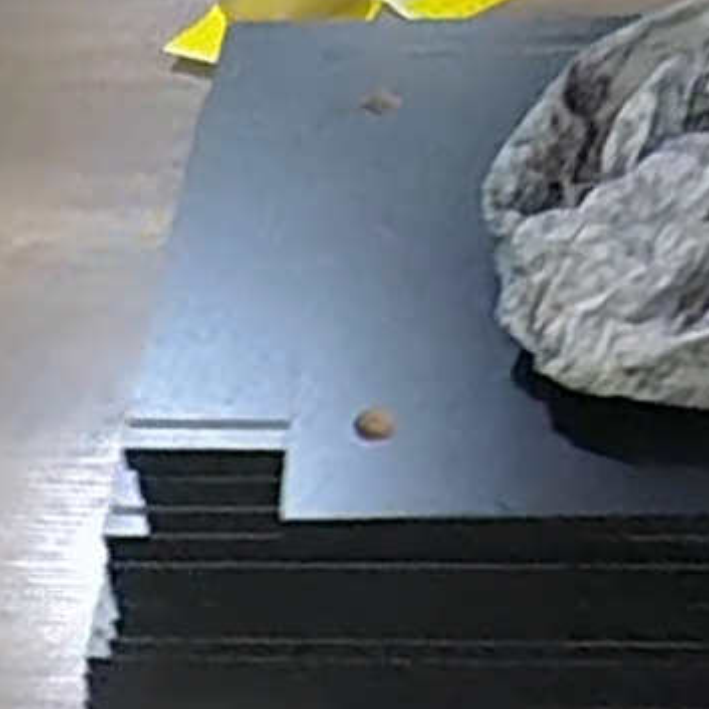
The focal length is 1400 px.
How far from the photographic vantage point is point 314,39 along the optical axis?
698 millimetres

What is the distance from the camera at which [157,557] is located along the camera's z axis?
20.54 inches

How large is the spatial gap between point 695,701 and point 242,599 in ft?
0.648

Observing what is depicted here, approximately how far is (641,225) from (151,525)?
0.680ft

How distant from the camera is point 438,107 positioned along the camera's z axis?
0.700 meters

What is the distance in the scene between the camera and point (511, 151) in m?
0.553

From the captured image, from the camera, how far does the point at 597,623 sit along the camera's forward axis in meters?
0.538

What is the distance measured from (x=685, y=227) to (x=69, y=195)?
21.10 inches

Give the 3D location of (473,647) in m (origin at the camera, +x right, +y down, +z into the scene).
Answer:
(0.048, 0.118, 0.558)

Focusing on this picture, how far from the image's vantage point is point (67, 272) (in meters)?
0.882

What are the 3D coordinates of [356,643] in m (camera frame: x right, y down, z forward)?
(0.001, 0.116, 0.555)

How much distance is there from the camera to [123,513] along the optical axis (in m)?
0.515

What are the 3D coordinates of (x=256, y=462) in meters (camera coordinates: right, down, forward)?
(-0.035, 0.039, 0.495)

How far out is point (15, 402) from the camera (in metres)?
0.791

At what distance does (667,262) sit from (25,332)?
0.471 m

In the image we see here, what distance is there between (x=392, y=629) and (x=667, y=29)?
0.268 m

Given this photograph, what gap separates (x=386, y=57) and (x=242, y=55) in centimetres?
7.5

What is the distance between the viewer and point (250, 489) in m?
0.498
